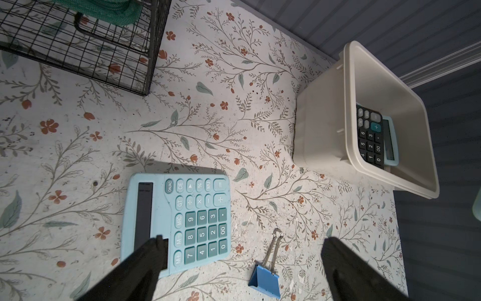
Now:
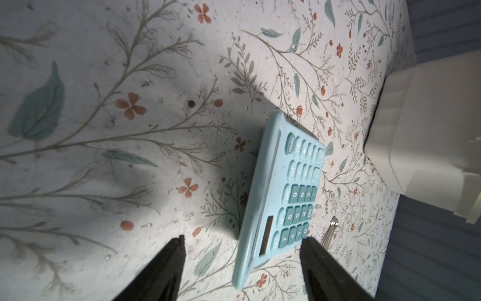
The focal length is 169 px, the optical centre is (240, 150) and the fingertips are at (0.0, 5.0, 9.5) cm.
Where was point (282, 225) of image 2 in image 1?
[183, 244]
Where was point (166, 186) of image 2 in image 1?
[85, 235]
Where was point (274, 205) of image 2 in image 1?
[165, 230]
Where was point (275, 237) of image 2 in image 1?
[175, 255]
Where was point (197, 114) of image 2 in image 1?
[101, 188]
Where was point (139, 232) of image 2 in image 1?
[70, 267]
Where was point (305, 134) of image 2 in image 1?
[190, 174]
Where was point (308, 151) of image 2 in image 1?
[197, 185]
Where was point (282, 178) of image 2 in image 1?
[169, 210]
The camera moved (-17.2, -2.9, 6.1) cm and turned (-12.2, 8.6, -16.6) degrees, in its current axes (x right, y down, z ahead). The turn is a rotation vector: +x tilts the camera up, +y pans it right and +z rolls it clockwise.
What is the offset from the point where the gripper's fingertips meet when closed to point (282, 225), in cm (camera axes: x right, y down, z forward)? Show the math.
In image 1: (183, 244)
Lens distortion: small
Corrected for the turn = (183, 244) rotated by (12.2, -8.6, 16.6) degrees = (139, 184)
Shift in x = 139 - 282 = -143 px
Pixels from centre = 139 - 240 = -101 px
Depth = (focal length * move right - pixels from centre * move ahead) / shift = (169 * (-17.2) - (-101) * 6.1) / (-143) = (-2906.8 - (-616.1)) / (-143) = -2290.7 / (-143) = 16.0 cm
Right of the camera ≈ 4.0 cm
Down from the camera ≈ 6.7 cm
From the fingertips = (right, down, depth) - fingertips = (4.0, 6.7, 16.0) - (0.0, 5.0, 9.5) = (4.0, 1.7, 6.5) cm
Between the fingers? no
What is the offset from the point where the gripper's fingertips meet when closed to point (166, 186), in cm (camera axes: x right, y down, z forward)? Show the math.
In image 1: (85, 235)
Lens distortion: small
Corrected for the turn = (85, 235) rotated by (12.2, -8.6, 16.6) degrees = (26, 149)
Shift in x = 26 - 166 = -140 px
Pixels from centre = 26 - 240 = -214 px
Depth = (focal length * move right - pixels from centre * move ahead) / shift = (169 * (-17.2) - (-214) * 6.1) / (-140) = (-2906.8 - (-1305.4)) / (-140) = -1601.4 / (-140) = 11.4 cm
Right of the camera = (x - centre x) * depth / focal length = (166 - 240) * 11.4 / 169 = -5.0 cm
Down from the camera = (y - centre y) * depth / focal length = (186 - 150) * 11.4 / 169 = 2.4 cm
From the fingertips = (right, down, depth) - fingertips = (-5.0, 2.4, 11.4) - (0.0, 5.0, 9.5) = (-5.0, -2.6, 1.9) cm
Between the fingers? no
